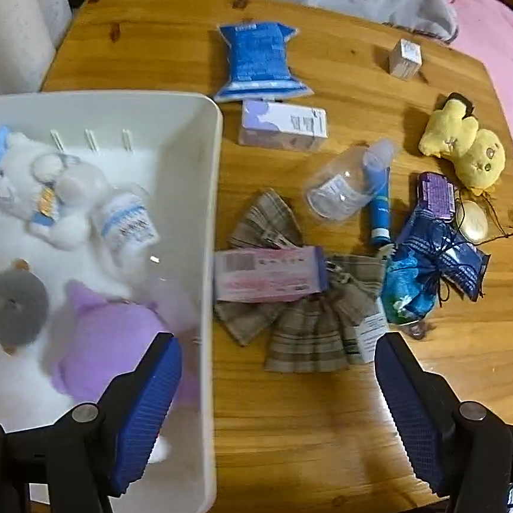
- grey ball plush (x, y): (15, 309)
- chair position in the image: chair not visible
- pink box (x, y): (268, 272)
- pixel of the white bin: (213, 181)
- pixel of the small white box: (404, 59)
